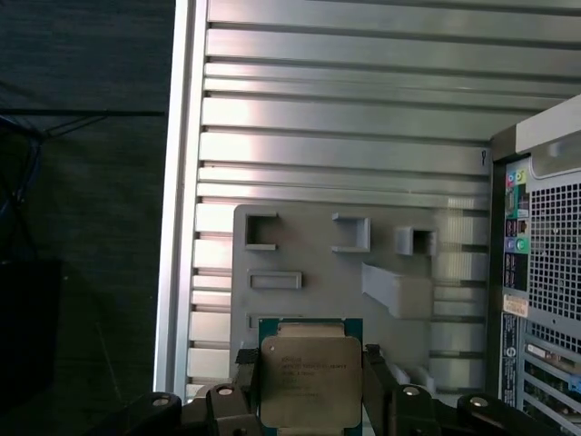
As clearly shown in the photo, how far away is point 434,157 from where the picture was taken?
406mm

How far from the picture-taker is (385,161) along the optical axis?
405 millimetres

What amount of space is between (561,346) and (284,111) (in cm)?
35.3

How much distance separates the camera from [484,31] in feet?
1.350

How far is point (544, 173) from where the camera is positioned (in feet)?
1.085

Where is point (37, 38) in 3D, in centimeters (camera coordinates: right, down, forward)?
(-91.3, -66.6, 129.6)

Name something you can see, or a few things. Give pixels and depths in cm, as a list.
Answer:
- grey fixture plate (327, 263): 39.3 cm
- cpu (309, 380): 15.0 cm

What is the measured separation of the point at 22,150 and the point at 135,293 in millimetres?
621

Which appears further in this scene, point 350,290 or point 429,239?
point 350,290

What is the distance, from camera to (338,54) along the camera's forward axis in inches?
16.12

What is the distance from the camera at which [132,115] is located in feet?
4.169

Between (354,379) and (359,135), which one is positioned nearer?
(354,379)

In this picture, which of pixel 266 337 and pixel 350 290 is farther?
pixel 350 290

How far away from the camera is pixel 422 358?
15.43 inches

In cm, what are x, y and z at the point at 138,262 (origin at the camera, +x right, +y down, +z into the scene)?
(-52.0, 14.3, 124.3)

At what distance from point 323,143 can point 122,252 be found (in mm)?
1061

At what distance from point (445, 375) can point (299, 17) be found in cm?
43.7

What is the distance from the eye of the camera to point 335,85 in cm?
40.8
